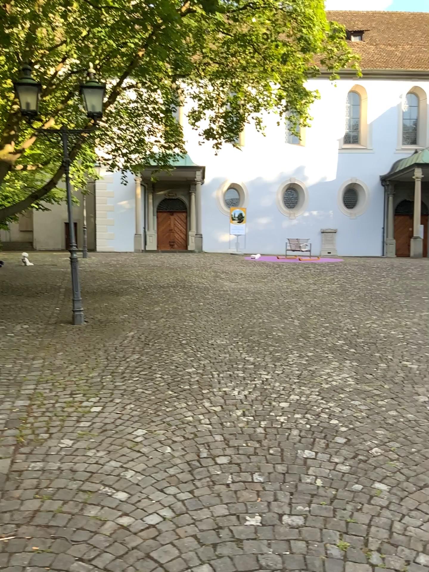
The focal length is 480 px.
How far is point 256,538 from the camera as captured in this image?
209 cm

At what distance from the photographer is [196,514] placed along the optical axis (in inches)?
89.2

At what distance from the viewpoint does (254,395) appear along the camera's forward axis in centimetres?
387

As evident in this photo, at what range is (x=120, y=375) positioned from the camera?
4.47 meters

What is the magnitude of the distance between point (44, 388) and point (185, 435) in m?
1.60

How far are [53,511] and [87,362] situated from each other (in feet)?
8.81

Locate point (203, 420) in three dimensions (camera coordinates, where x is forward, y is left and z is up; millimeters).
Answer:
(3373, 73, -992)

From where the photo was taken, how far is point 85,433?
3.18 m

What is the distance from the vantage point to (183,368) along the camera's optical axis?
4648 mm

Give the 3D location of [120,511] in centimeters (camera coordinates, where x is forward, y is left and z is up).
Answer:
(229, 45, -111)

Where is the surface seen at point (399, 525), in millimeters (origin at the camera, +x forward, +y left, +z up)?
(2164, -845, -1113)

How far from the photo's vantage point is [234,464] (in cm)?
273

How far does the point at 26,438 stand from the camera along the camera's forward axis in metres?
3.14

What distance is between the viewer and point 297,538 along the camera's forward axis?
2.08m
